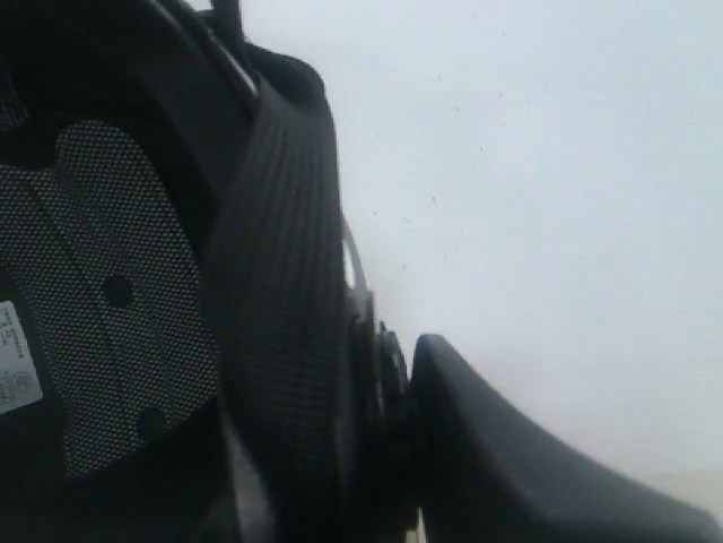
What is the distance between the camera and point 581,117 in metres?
0.527

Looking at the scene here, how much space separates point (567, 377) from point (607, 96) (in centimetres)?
30.1

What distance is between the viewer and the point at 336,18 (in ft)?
1.553

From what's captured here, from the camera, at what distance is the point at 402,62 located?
0.492 metres

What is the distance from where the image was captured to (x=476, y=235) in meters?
0.550

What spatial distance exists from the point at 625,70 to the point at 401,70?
209 mm

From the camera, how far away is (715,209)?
1.907 feet

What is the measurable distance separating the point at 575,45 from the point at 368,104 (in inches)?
7.65

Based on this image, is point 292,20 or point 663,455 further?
point 663,455

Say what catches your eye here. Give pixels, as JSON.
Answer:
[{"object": "small white label", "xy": [17, 362]}, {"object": "black helmet", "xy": [261, 284]}]

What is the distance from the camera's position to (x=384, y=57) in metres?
0.489

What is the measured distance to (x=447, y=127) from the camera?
1.684ft

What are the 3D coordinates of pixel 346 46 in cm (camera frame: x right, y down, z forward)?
(-1.3, -17.1, 47.9)

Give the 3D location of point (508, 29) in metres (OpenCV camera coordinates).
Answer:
(0.131, -0.191, 0.494)

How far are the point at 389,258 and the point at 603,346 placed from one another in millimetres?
271

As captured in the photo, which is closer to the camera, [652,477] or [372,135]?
[372,135]

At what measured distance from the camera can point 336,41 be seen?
1.563ft
